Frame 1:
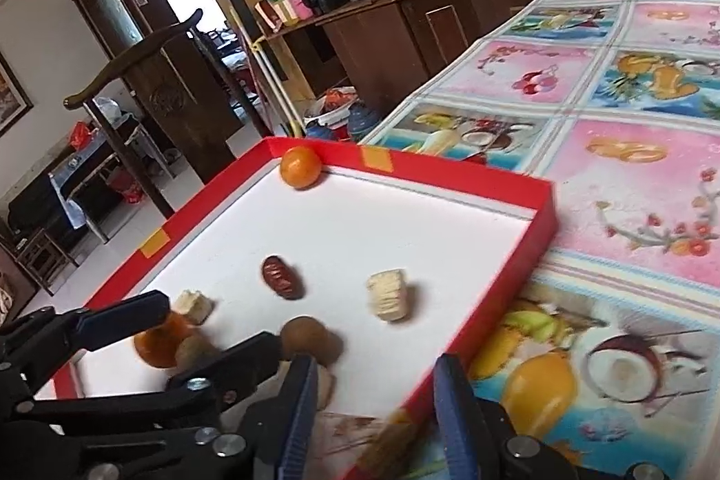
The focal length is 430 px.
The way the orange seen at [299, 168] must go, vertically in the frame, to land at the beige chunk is down.
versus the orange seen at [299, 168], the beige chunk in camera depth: closer
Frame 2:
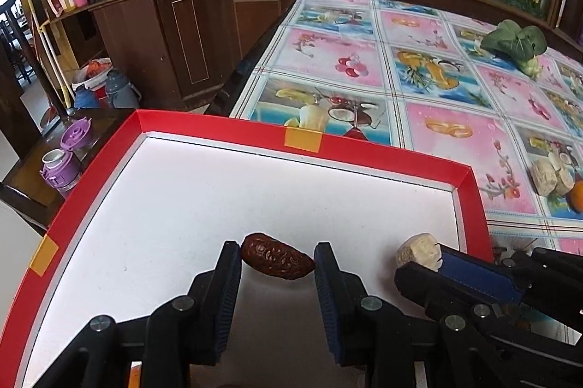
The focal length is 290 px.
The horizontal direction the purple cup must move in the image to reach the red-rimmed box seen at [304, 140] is right.
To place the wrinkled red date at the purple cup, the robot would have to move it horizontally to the left in the image.
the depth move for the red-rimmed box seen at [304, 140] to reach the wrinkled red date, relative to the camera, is closer
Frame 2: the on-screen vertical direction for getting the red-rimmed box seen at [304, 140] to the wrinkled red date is down
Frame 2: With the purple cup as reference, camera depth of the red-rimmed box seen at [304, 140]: closer.
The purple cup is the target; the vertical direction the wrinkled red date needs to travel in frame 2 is up.
